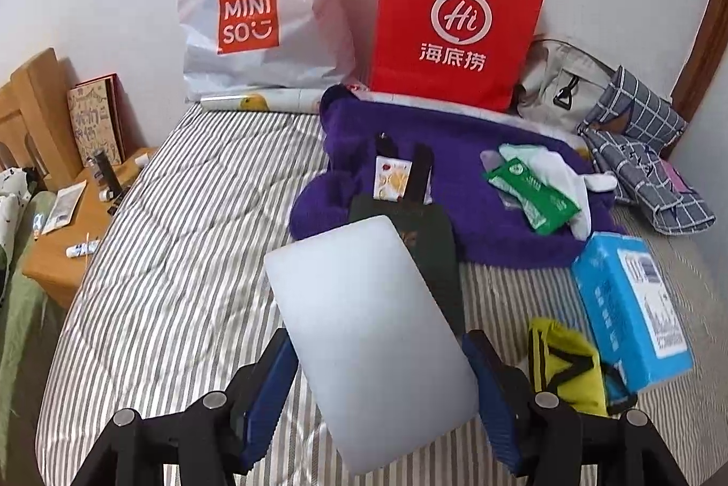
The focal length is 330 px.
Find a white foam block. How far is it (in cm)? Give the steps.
Location: (369, 335)
Edge pixels: (301, 370), (440, 311)
Apparent span = sqrt((440 - 301)^2 + (370 - 311)^2) = 151 px
True span ≈ 4.9 cm
Distance from the camera = focal length * true span / apparent span = 330 * 4.9 / 151 = 10.7 cm
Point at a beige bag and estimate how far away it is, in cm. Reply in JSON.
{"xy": [555, 83], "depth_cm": 43.5}
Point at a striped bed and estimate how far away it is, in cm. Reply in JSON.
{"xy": [171, 281], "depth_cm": 24.6}
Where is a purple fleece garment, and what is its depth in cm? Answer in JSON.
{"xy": [438, 179], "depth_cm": 35.7}
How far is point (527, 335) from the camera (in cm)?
26.0
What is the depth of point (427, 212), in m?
0.24
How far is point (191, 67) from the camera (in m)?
0.36
